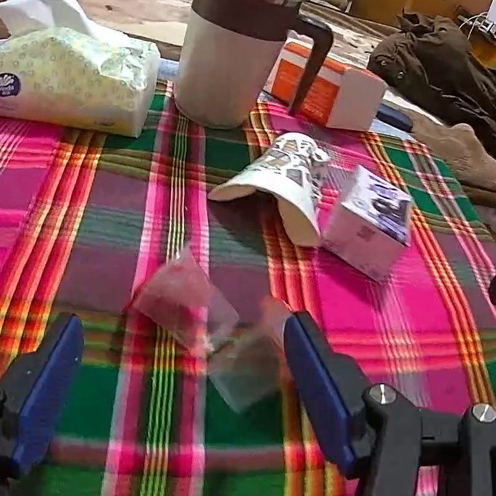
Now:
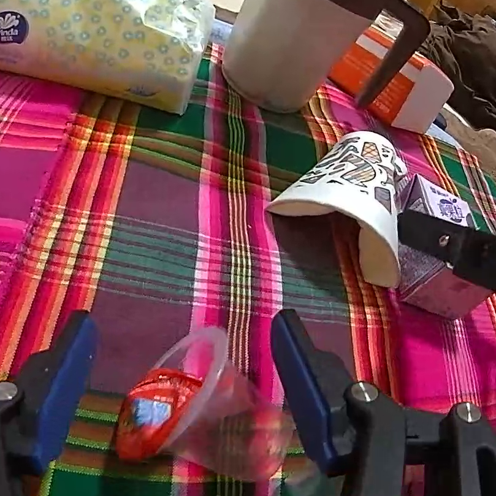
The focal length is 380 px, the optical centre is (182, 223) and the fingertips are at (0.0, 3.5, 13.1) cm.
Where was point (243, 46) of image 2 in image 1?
[183, 80]
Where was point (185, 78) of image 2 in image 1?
[133, 109]
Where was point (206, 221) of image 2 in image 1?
[153, 206]
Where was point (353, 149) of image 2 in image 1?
[276, 147]
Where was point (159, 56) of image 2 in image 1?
[112, 95]
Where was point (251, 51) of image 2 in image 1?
[189, 84]
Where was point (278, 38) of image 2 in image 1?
[206, 72]
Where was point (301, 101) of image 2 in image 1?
[237, 117]
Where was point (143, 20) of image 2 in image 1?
[100, 71]
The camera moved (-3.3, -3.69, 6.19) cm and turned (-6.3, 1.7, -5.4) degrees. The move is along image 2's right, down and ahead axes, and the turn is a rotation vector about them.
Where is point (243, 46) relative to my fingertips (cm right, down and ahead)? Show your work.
In image 1: (183, 80)
Lens distortion: too large to triangulate
Depth ≈ 22.4 cm
Right of the camera ≈ 3.9 cm
Down from the camera ≈ -11.4 cm
Offset = (right, down, depth) − fingertips = (3.9, -11.4, 22.4) − (0.0, 3.5, 13.1) = (3.9, -14.9, 9.3) cm
Would the fingertips close on that exact spot? no
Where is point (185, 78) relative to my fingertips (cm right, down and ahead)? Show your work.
In image 1: (133, 109)
Lens distortion: small
Corrected for the turn = (133, 109) rotated by (6.3, -1.7, 5.4) degrees = (133, 56)
Disparity in x = 133 − 185 = -52 px
Pixels from centre = 133 − 182 = -49 px
Depth = (focal length × move right − pixels from centre × move ahead) ÷ disparity = (380 × (-3.3) − (-49) × 6.19) ÷ (-52) = (-1254 − (-303.31)) ÷ (-52) = -950.69 ÷ (-52) = 18.3 cm
Right of the camera ≈ 0.2 cm
Down from the camera ≈ -7.3 cm
Offset = (right, down, depth) − fingertips = (0.2, -7.3, 18.3) − (0.0, 3.5, 13.1) = (0.2, -10.8, 5.2) cm
Would the fingertips close on that exact spot? no
